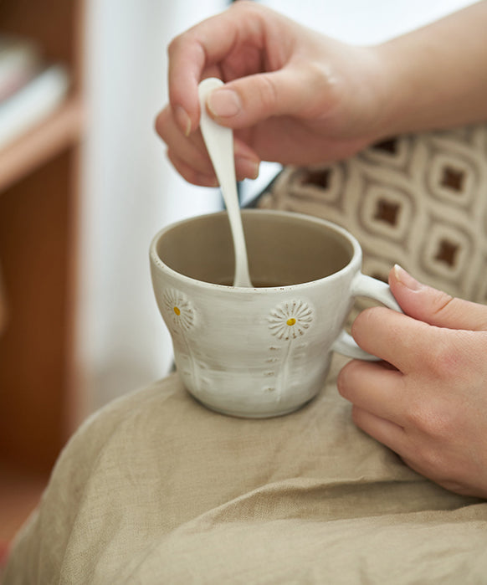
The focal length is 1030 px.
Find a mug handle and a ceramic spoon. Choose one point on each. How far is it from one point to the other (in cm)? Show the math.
Mug handle: at (370, 293), depth ≈ 46.0 cm
Ceramic spoon: at (225, 177), depth ≈ 50.5 cm
Offset across the image ≈ 8.6 cm
Depth offset = 50.5 − 46.0 = 4.5 cm
Total distance = √(offset across the image² + depth offset²) = √(8.6² + 4.5²) = 9.7 cm
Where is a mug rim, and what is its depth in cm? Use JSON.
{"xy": [256, 289], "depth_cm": 42.9}
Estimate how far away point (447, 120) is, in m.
0.572
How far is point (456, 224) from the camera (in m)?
0.551
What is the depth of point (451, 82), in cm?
57.3
